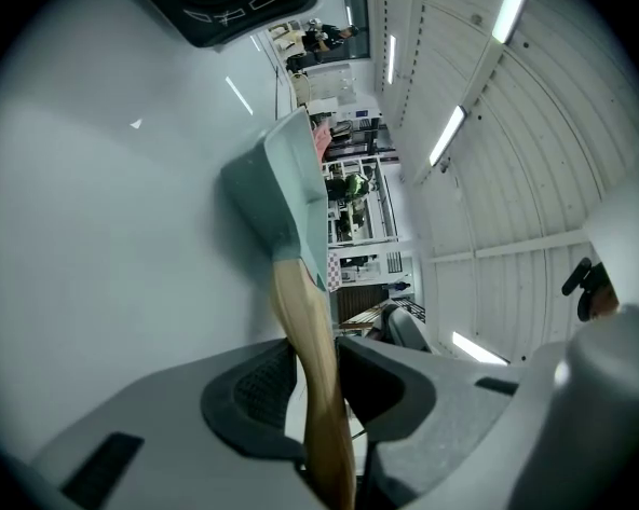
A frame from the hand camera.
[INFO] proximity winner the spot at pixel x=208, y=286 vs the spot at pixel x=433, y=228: spot at pixel x=208, y=286
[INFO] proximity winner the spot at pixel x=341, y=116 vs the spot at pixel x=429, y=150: spot at pixel x=429, y=150
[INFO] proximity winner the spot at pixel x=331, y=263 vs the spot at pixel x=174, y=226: spot at pixel x=174, y=226
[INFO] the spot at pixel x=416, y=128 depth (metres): 2.81
